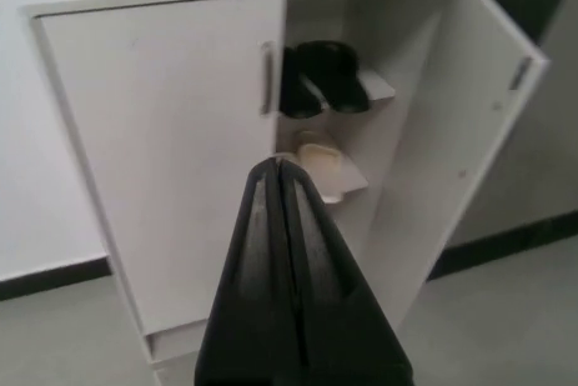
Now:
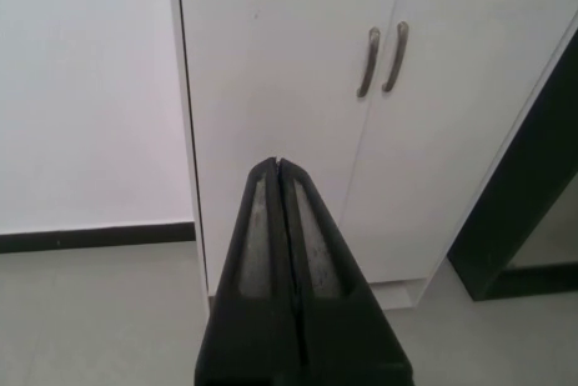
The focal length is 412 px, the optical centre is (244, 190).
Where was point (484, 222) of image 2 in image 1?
hidden
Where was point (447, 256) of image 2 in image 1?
hidden
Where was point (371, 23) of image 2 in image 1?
[262, 37]
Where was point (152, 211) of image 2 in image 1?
[74, 244]
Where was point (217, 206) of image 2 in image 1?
[132, 242]
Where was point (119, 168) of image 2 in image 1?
[26, 205]
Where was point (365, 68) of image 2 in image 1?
[263, 83]
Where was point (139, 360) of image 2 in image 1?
out of view
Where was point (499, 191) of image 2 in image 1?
hidden
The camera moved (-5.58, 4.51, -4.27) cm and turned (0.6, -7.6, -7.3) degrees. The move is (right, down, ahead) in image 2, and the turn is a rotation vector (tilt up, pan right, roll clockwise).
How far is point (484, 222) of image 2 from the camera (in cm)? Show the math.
In image 1: hidden, so can't triangulate
Depth by eye ≈ 107.2 cm
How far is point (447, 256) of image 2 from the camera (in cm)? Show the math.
In image 1: hidden, so can't triangulate
Depth by eye ≈ 123.9 cm
